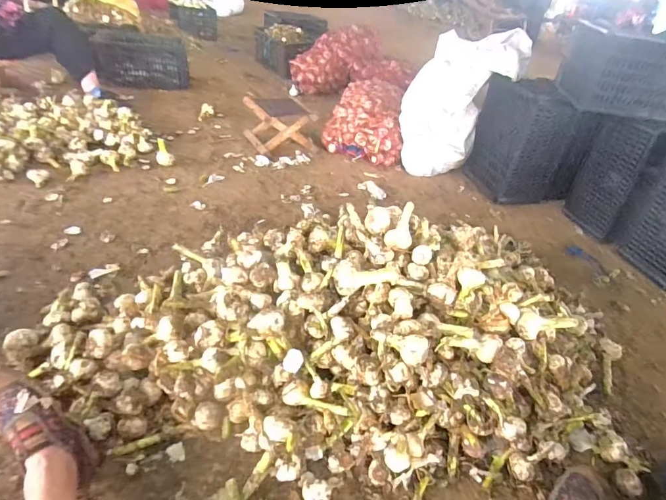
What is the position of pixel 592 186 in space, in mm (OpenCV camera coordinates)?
(995, -244, 1471)

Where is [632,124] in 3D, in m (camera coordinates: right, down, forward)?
(0.994, -0.415, 1.259)

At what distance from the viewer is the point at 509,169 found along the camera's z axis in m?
1.538

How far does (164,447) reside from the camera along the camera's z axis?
77.3cm

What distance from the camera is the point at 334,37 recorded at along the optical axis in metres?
2.556

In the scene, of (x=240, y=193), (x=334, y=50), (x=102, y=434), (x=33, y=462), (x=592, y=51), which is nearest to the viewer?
(x=33, y=462)

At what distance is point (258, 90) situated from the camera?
2.589 m

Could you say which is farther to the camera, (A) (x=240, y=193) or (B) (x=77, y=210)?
(A) (x=240, y=193)

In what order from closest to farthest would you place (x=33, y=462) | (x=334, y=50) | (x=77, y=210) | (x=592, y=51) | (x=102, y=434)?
(x=33, y=462), (x=102, y=434), (x=592, y=51), (x=77, y=210), (x=334, y=50)

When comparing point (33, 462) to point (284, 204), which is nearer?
point (33, 462)

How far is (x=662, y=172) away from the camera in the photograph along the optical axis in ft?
4.006

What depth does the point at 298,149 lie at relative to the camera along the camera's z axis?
1863 millimetres

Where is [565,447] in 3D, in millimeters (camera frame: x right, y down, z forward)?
(472, 399, 781)

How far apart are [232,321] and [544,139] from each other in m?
1.287

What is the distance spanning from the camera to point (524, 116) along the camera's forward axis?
4.683 ft

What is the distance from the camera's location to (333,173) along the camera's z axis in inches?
67.98

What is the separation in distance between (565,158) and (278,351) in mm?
1333

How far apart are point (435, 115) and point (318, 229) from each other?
95.6 centimetres

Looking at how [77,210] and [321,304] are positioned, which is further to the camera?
[77,210]

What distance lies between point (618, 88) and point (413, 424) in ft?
4.037

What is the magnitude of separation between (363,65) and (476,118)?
1102 mm

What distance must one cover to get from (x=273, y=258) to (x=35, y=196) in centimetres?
99.4

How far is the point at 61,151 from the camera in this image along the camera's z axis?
1593 mm
